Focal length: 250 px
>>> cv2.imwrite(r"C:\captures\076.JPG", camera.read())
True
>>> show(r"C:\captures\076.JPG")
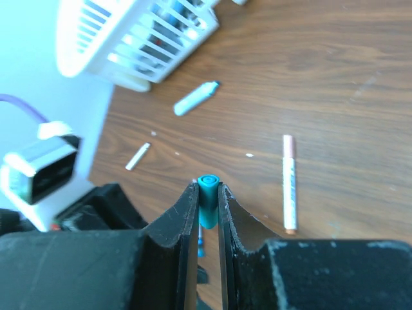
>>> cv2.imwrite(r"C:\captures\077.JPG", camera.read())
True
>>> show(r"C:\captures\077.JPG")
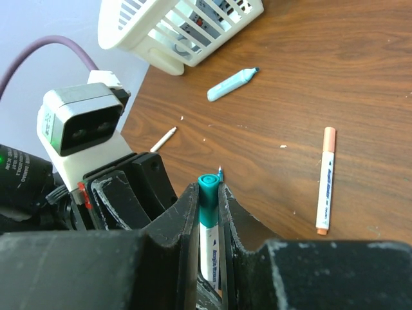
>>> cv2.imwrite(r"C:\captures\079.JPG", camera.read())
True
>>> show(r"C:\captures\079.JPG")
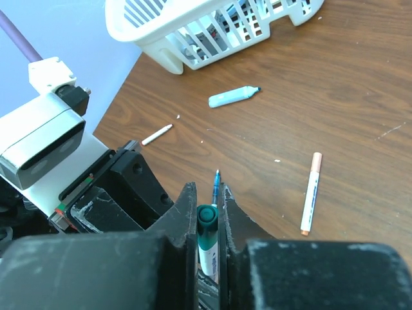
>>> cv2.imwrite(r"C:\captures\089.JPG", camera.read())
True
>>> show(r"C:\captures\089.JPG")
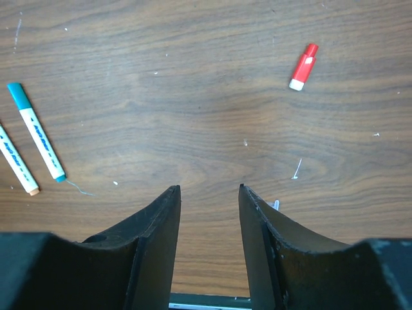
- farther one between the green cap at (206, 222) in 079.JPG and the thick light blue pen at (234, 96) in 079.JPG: the thick light blue pen
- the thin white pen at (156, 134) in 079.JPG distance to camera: 53.7 centimetres
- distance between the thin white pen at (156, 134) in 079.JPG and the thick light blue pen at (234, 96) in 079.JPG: 18.3 centimetres
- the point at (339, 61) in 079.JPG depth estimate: 41.2 centimetres
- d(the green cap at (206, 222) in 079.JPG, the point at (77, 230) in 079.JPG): 10.2 centimetres
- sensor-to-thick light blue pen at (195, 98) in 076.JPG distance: 43.6 centimetres
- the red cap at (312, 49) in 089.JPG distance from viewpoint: 22.6 centimetres
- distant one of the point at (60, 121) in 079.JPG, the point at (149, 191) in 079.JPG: the point at (149, 191) in 079.JPG
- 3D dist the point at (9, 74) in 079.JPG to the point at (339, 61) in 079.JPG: 61.9 centimetres
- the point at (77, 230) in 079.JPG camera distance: 16.3 centimetres
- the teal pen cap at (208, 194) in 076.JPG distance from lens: 13.9 centimetres
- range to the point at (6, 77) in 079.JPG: 49.7 centimetres
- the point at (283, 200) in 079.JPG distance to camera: 39.0 centimetres
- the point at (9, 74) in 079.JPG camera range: 49.8 centimetres
